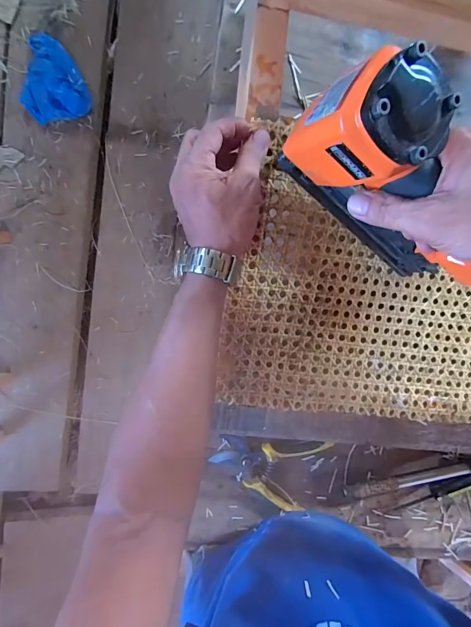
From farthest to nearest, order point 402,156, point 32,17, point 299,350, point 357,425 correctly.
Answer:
point 32,17 > point 357,425 > point 299,350 > point 402,156

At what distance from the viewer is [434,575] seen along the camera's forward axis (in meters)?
1.600

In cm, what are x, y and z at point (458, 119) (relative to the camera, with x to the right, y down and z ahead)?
(31.9, -27.8, 51.1)

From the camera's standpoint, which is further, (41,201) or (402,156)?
(41,201)

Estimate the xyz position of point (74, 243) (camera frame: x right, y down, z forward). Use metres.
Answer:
(-0.534, -0.231, 1.183)

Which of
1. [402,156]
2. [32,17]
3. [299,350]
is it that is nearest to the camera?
[402,156]

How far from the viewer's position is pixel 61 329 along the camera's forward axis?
1.209 metres

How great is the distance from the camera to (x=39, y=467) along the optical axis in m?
1.292

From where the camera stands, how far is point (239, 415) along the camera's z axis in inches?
18.15

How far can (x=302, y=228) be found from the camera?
1.232 feet

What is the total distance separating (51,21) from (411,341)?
4.323ft

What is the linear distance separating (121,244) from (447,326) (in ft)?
3.287

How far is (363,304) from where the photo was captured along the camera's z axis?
1.356 ft

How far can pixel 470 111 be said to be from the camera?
50.3cm

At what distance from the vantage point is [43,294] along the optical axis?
1181 millimetres

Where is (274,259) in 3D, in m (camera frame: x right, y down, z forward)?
(0.041, -0.057, 0.382)

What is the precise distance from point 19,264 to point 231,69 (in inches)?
39.42

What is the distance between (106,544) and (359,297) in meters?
0.336

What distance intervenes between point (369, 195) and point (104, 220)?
1059mm

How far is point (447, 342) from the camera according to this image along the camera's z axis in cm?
43.7

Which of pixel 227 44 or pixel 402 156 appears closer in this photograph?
pixel 402 156

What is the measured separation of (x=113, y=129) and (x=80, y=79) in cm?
16.2

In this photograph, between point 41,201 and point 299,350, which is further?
point 41,201
